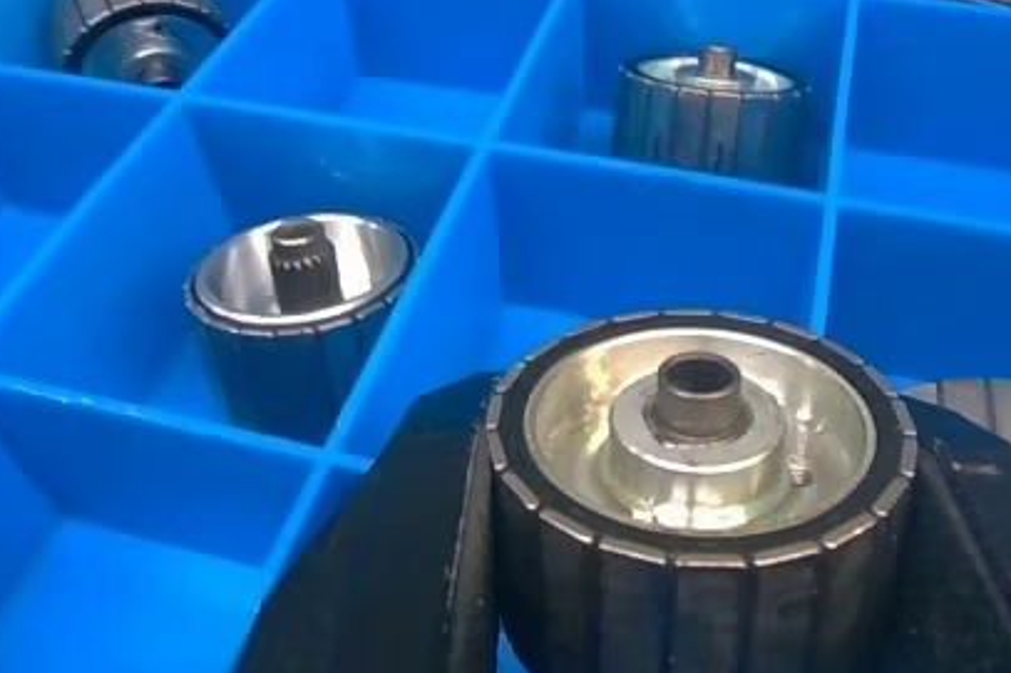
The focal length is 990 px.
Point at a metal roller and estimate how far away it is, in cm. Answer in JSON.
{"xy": [714, 112], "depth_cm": 16.2}
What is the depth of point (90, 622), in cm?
13.3
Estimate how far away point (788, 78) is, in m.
0.177
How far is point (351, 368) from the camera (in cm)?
13.9
